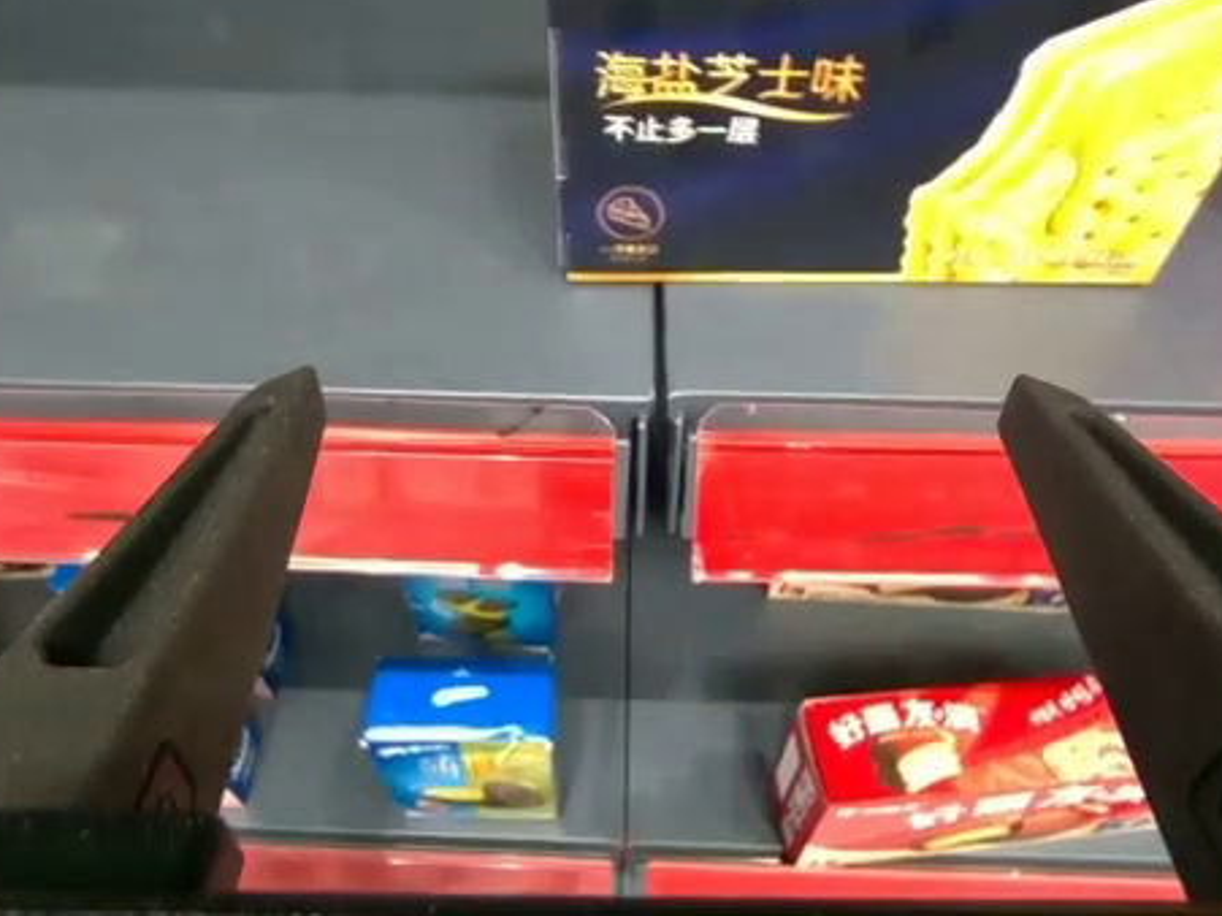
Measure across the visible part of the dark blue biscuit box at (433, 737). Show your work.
True span: about 9.5 cm
Edges: (364, 737), (554, 737)
Span in pixels = 554 - 364 = 190 px
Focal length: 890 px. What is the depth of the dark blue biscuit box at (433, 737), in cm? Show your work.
Distance = focal length * true span / span in pixels = 890 * 9.5 / 190 = 44.5 cm
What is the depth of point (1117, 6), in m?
0.181
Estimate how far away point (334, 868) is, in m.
0.525
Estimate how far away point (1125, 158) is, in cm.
20.6
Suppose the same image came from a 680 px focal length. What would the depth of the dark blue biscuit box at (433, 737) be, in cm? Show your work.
Distance = focal length * true span / span in pixels = 680 * 9.5 / 190 = 34.0 cm
